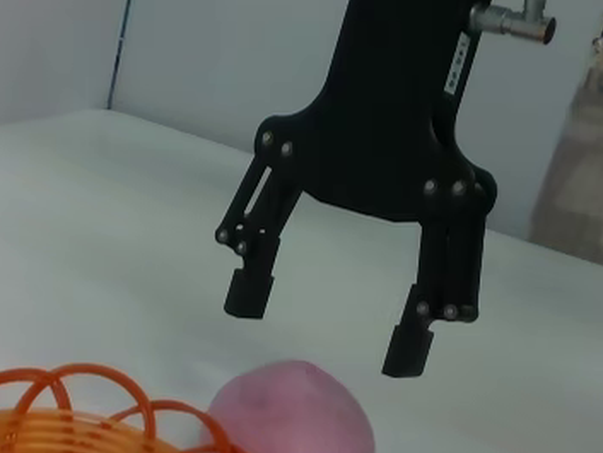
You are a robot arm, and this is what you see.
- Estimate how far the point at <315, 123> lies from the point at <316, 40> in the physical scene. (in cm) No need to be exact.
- That's roughly 52 cm.
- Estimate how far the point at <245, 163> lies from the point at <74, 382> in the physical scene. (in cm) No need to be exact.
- That's roughly 43 cm.
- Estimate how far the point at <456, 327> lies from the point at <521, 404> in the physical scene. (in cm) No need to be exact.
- That's roughly 9 cm.
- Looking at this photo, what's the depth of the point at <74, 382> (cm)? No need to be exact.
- Roughly 42 cm from the viewpoint.
